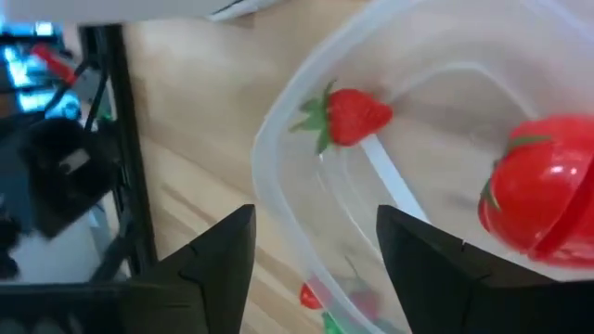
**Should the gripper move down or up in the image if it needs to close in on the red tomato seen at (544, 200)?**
up

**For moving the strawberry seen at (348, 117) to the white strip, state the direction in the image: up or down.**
down

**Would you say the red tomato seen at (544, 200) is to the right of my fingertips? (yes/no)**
yes

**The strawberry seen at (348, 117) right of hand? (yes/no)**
yes

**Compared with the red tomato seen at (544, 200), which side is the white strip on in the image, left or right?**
left

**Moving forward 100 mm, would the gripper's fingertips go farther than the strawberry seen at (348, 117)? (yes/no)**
yes

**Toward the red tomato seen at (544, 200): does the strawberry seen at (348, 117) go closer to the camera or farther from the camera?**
closer

